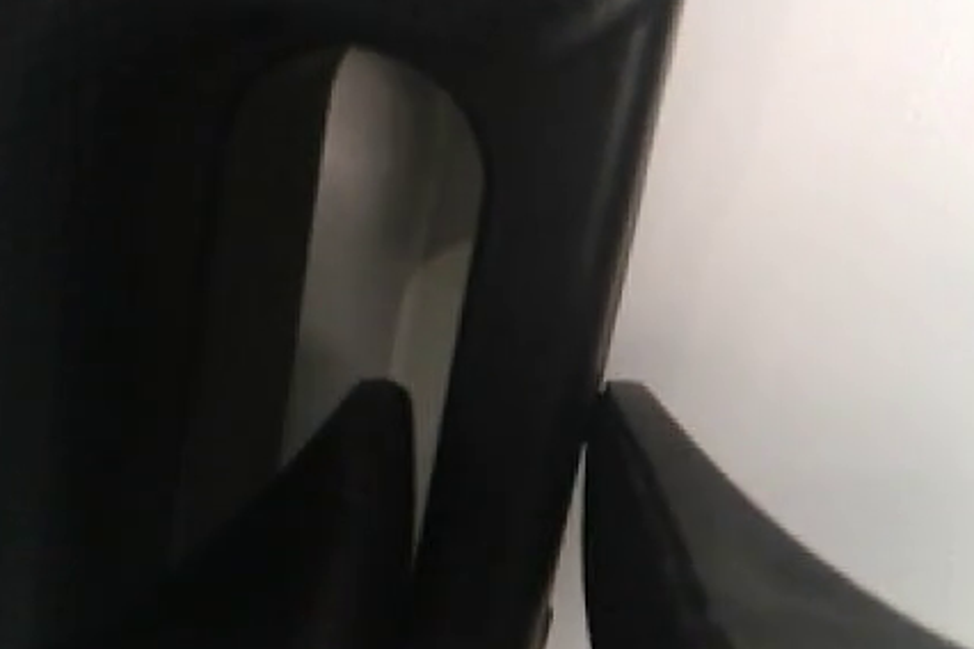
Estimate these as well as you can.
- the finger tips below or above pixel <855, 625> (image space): Above.
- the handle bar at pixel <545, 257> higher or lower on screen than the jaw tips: Higher.
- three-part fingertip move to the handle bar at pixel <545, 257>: Right: 4mm, up: 33mm, back: 5mm.
